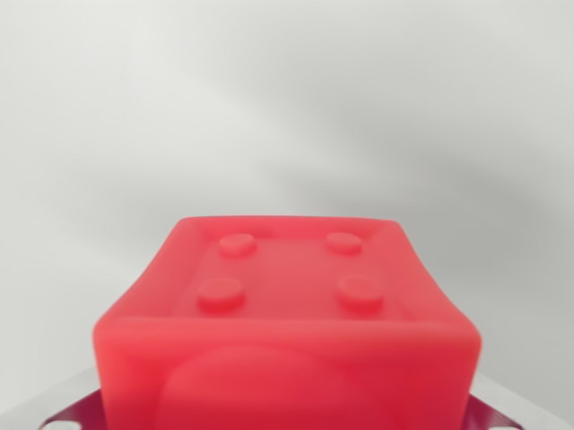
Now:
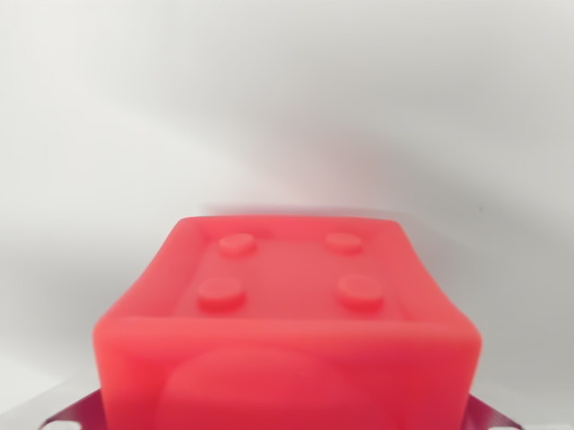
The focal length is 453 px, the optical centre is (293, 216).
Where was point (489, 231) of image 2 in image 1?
[323, 195]
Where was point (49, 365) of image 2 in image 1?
[50, 276]
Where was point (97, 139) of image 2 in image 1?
[83, 131]
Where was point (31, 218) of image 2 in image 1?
[42, 179]
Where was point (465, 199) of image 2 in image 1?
[307, 174]
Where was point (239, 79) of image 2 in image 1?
[169, 98]
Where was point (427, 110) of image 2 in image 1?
[281, 120]
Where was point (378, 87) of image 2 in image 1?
[251, 105]
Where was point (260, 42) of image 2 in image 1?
[181, 77]
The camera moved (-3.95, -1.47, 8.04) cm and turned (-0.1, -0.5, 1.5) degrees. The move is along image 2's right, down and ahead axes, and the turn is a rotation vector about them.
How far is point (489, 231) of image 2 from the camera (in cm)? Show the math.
In image 1: (323, 195)
Lens distortion: small
Corrected for the turn = (323, 195) rotated by (0.1, 0.5, -1.5) degrees = (326, 193)
Disparity in x = 326 - 489 = -163 px
Pixels from centre = 326 - 293 = 33 px
Depth = (focal length · move right - pixels from centre · move ahead) / disparity = (453 · (-3.95) - 33 · 8.04) / (-163) = (-1789.35 - 265.32) / (-163) = -2054.67 / (-163) = 12.6 cm
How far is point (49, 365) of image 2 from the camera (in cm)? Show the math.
In image 1: (50, 276)
Lens distortion: small
Corrected for the turn = (50, 276) rotated by (0.1, 0.5, -1.5) degrees = (57, 281)
Disparity in y = 281 - 365 = -84 px
Pixels from centre = 281 - 216 = 65 px
Depth = (focal length · move down - pixels from centre · move ahead) / disparity = (453 · (-1.47) - 65 · 8.04) / (-84) = (-665.91 - 522.6) / (-84) = -1188.51 / (-84) = 14.1 cm
